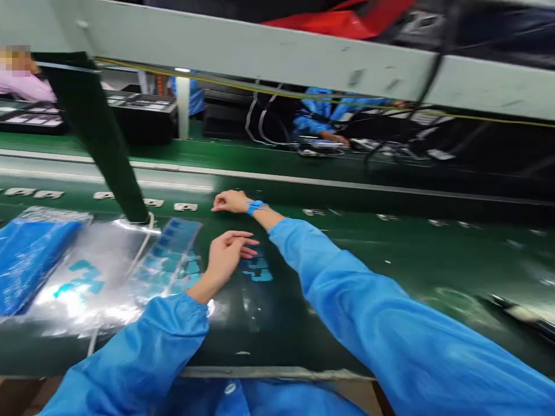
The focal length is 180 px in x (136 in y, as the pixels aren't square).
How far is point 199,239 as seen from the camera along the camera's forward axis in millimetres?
439

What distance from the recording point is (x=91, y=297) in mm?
252

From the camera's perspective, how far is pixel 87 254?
296 millimetres

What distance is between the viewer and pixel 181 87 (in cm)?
63.2

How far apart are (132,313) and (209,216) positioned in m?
0.343

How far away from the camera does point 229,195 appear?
1.640 ft

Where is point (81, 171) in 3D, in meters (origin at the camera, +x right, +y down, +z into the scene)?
(-0.630, -0.163, 0.427)

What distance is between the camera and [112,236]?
344 mm

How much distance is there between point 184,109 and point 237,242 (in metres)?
0.817

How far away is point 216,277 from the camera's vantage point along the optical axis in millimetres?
308

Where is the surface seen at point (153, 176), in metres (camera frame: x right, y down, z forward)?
(-0.791, -0.284, 1.008)

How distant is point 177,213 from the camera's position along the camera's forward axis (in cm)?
48.1

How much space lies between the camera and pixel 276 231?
0.403 meters

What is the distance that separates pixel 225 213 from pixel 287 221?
224mm

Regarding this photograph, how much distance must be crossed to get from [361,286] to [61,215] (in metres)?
0.649

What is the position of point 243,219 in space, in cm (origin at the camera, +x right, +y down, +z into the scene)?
(-10.6, 4.9, 57.0)

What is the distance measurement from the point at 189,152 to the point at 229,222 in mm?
820

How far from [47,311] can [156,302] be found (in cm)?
20.4

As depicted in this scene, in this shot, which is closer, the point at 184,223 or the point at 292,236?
the point at 292,236
